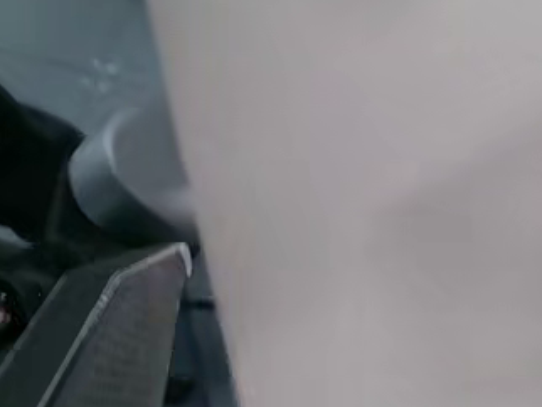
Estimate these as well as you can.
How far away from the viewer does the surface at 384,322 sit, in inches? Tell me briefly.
Looking through the camera, the surface at 384,322 is about 6.9 in away.
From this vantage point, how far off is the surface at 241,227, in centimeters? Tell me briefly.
From the lens, the surface at 241,227 is about 21.1 cm away.
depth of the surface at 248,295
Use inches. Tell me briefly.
The distance between the lens and the surface at 248,295 is 8.0 in.
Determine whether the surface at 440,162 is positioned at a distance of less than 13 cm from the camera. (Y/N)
N
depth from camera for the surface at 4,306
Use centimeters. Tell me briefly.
From the viewpoint of this photo, the surface at 4,306 is 28.9 cm away.
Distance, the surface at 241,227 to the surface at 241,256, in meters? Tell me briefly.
The real-world distance between the surface at 241,227 and the surface at 241,256 is approximately 0.009 m.
